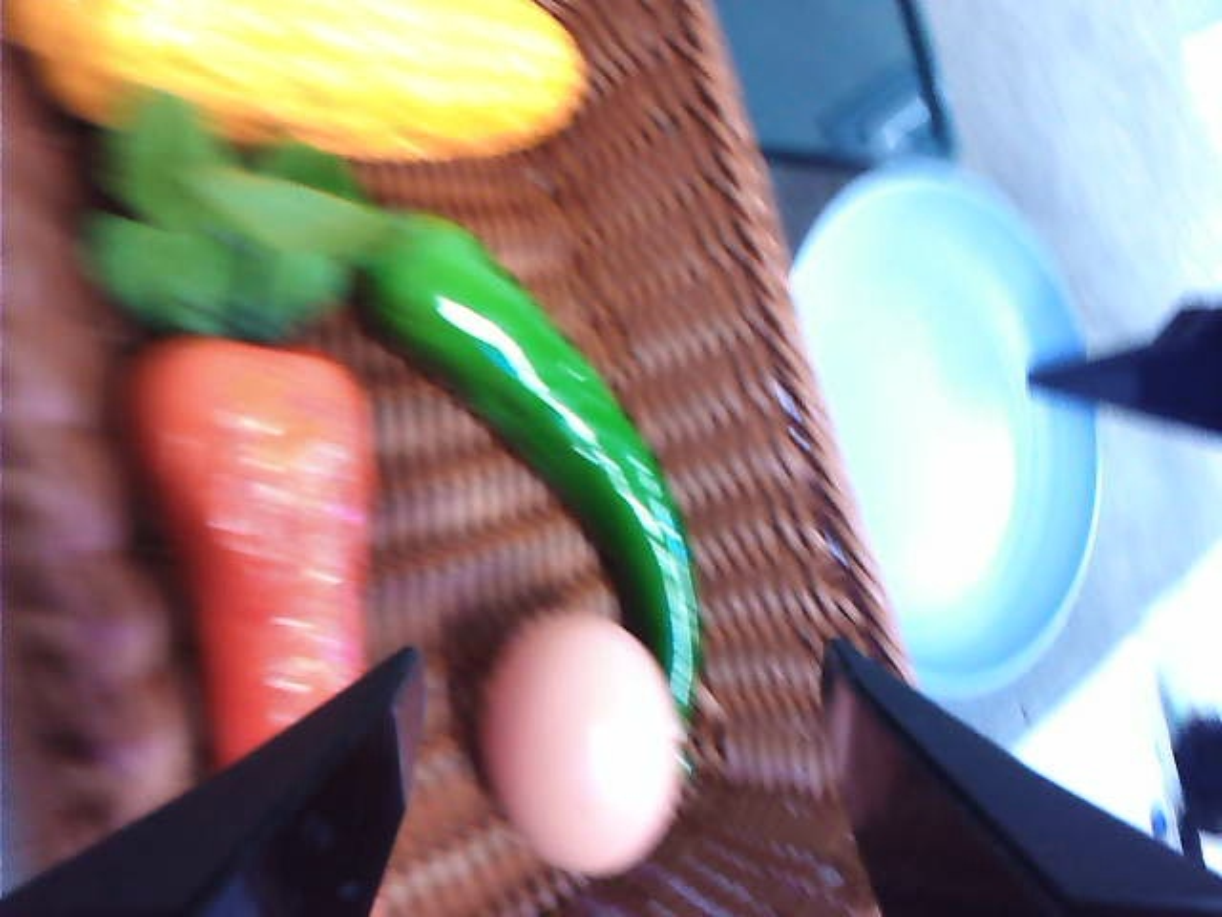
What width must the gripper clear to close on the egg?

Roughly 4.6 cm

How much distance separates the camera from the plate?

Roughly 41.6 cm

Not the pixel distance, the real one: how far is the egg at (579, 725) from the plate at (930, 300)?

Roughly 30.4 cm

